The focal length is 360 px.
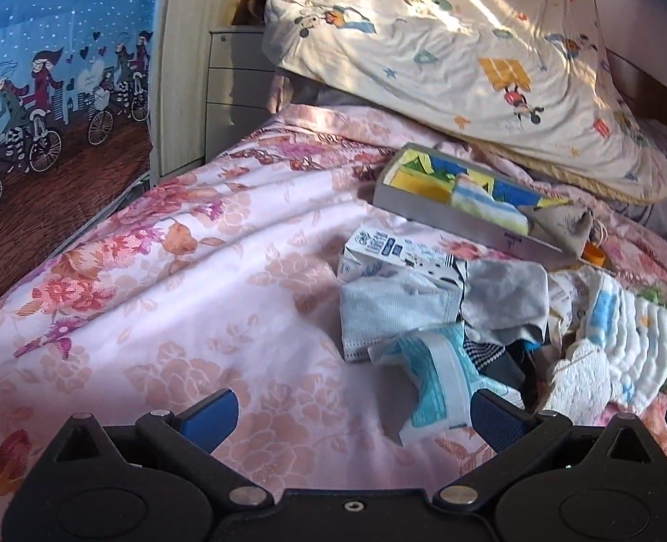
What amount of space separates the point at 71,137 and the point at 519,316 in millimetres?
915

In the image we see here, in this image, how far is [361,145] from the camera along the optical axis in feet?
2.25

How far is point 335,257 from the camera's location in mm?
358

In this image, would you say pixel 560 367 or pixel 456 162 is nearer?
pixel 560 367

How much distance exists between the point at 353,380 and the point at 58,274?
0.26 meters

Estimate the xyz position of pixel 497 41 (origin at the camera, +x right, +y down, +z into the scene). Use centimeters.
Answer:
(38.6, -57.8, 68.4)

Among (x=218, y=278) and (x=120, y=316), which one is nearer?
(x=120, y=316)

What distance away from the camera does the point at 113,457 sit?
6.2 cm

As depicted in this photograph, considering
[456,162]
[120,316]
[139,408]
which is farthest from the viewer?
[456,162]

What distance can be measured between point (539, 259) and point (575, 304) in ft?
0.47

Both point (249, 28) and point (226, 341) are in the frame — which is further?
point (249, 28)

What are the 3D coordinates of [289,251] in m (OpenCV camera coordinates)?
(-0.043, -0.019, 0.351)

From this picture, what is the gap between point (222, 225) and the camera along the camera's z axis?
1.157 feet

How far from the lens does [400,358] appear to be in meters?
0.23

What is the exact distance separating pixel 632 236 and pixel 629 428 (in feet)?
2.56

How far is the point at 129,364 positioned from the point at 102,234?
198mm

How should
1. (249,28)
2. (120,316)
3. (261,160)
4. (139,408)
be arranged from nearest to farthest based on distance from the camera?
(139,408)
(120,316)
(261,160)
(249,28)

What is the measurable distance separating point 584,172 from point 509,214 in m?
0.39

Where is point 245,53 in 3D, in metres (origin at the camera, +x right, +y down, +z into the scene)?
(-0.296, -0.723, 1.007)

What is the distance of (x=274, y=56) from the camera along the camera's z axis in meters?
0.75

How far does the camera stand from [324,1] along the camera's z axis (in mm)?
671

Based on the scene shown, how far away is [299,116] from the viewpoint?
69.7cm

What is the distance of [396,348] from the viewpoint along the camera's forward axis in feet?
0.76
